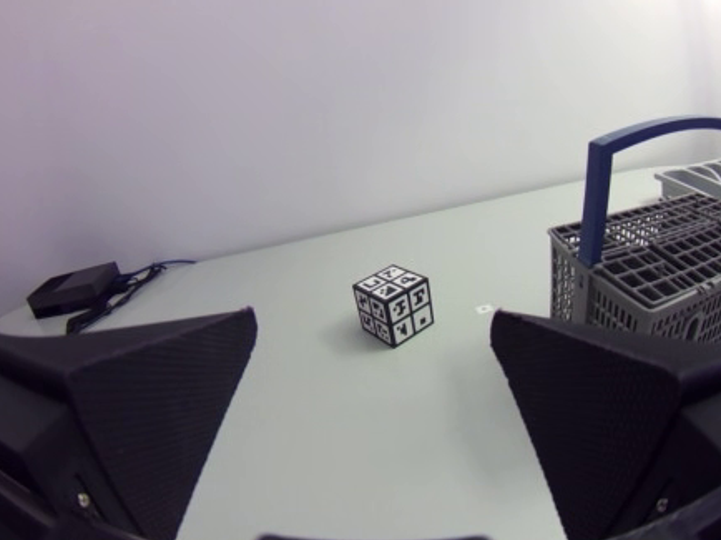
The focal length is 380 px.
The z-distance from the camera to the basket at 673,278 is 7.5 in.
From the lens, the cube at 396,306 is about 14.9 in away.
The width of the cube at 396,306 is 3.4 in.
